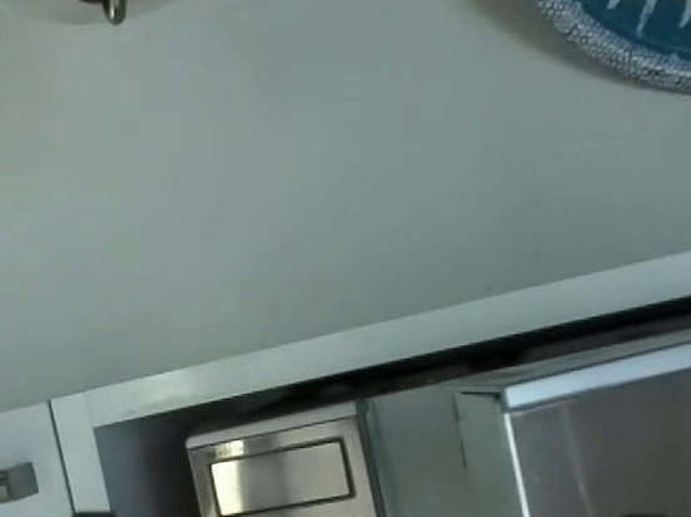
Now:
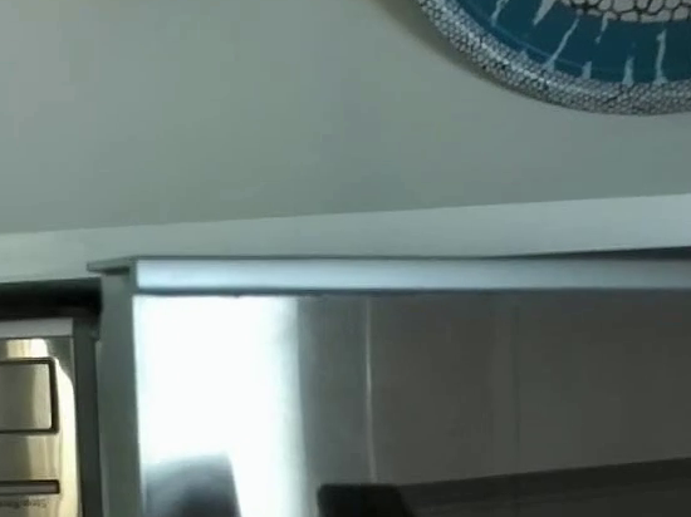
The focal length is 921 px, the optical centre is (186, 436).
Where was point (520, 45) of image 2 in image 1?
[670, 49]
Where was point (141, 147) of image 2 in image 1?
[321, 214]
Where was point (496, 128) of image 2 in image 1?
[658, 130]
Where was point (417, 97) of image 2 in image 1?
[574, 117]
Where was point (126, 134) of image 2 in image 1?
[305, 206]
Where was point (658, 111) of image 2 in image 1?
out of view
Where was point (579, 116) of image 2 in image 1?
out of view
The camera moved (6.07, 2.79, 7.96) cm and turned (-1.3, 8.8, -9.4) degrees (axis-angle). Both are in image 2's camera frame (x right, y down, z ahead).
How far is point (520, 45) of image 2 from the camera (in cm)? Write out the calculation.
In image 1: (670, 49)
Lens distortion: small
With the camera's turn undone = (670, 49) rotated by (1.3, -8.8, 9.4) degrees = (559, 120)
Parallax in y = 120 − 45 = 75 px
Pixels from centre = 120 − 436 = -316 px
Depth = (focal length × move down − pixels from centre × move ahead) / parallax = (921 × 2.79 − (-316) × 7.96) / 75 = (2569.59 − (-2515.36)) / 75 = 5084.95 / 75 = 67.8 cm
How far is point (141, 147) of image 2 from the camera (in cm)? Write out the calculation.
In image 1: (321, 214)
Lens distortion: small
With the camera's turn undone = (321, 214) rotated by (1.3, -8.8, 9.4) degrees = (215, 208)
Parallax in x = 215 − 141 = 74 px
Pixels from centre = 215 − 186 = 29 px
Depth = (focal length × move right − pixels from centre × move ahead) / parallax = (921 × 6.07 − 29 × 7.96) / 74 = (5590.47 − 230.84) / 74 = 5359.63 / 74 = 72.4 cm
